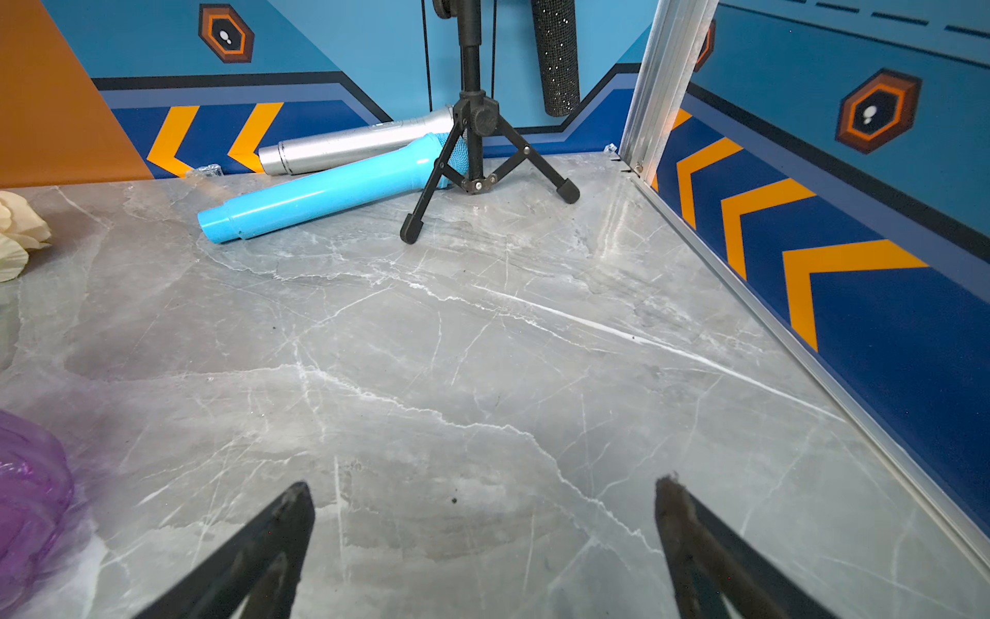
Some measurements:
Centering the tool tip on the small tripod stand @ <471, 160> calls for a sideways translation of 1.6cm to the left.
Distance from the claw tips to the blue microphone @ <321, 195> is estimated at 29.0cm.
Along the gripper's own axes, the silver microphone @ <353, 145> is offset from the fingertips by 14.5cm to the left, 6.2cm up and 34.3cm forward.
Seen from the hand camera, aiming at the small tripod stand @ <471, 160> calls for a shift up.
